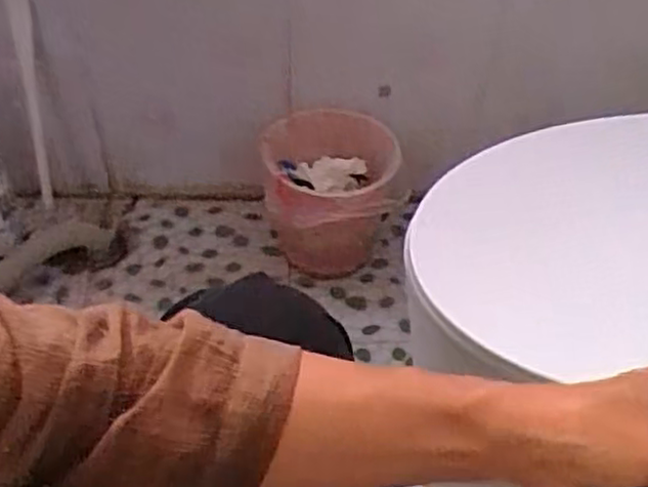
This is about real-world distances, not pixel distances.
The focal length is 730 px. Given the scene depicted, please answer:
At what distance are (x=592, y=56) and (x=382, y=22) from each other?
372mm

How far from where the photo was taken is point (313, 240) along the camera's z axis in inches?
45.77

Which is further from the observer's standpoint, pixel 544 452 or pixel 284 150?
pixel 284 150

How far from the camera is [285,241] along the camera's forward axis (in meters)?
1.220

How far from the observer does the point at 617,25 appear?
118.0 centimetres

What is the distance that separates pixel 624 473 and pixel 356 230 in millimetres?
762

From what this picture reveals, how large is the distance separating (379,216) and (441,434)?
2.334 feet

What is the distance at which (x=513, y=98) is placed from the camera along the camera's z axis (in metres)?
1.397

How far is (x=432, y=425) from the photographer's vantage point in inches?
14.14

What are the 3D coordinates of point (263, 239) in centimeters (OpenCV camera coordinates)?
(-10.2, -0.7, 124.8)

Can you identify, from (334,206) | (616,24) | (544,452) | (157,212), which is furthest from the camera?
(157,212)

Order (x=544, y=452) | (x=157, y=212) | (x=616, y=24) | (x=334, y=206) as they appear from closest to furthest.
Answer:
(x=544, y=452), (x=334, y=206), (x=616, y=24), (x=157, y=212)

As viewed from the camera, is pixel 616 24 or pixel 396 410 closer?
pixel 396 410

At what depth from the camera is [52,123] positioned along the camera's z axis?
1226 millimetres

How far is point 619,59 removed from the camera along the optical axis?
4.069ft

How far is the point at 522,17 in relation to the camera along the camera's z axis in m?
1.198

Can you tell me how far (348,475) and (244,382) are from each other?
0.240 feet

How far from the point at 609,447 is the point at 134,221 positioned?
3.518ft

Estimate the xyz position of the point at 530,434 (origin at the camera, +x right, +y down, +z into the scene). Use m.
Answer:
(0.100, 0.092, 0.346)

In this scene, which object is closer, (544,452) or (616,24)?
(544,452)

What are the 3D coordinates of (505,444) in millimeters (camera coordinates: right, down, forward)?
(89, 99, 351)

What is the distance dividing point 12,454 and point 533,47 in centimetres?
113.7

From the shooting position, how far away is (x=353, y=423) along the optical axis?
1.197 ft
